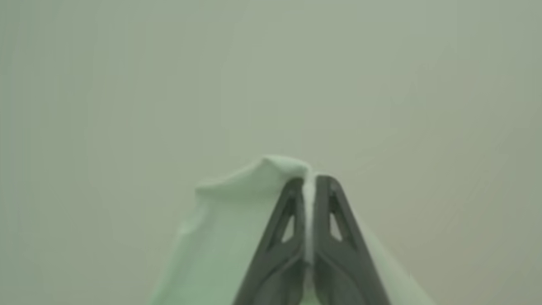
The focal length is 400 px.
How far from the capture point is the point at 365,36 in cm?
38.8

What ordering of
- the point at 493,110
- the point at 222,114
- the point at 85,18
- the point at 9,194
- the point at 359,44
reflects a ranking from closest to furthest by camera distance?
the point at 9,194
the point at 85,18
the point at 222,114
the point at 359,44
the point at 493,110

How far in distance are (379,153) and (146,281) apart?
10.30 inches

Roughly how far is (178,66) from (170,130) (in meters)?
0.051

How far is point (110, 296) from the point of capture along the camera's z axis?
0.859ft

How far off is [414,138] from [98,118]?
31.0 centimetres

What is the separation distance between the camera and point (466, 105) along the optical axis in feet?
1.458

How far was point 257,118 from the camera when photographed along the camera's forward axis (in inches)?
14.62

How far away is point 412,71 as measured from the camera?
417mm

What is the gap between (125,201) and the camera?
0.908 feet

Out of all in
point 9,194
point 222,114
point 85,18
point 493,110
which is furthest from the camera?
point 493,110

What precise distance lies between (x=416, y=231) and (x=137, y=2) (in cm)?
30.3

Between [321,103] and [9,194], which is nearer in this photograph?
[9,194]

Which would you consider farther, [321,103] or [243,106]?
[321,103]

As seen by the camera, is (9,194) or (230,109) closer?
(9,194)

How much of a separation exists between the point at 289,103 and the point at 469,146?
222mm

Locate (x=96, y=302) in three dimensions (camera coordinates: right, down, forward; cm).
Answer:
(-11.2, 9.7, 25.8)

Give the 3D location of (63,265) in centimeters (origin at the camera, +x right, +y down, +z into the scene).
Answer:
(-13.1, 7.1, 25.6)

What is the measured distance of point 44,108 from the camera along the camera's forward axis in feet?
0.869

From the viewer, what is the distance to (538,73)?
1.528 ft

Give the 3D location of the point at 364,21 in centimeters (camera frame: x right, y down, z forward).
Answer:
(9.0, -12.5, 38.1)

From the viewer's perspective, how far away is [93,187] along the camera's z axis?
0.268 metres

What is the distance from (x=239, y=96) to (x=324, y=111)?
0.094 metres
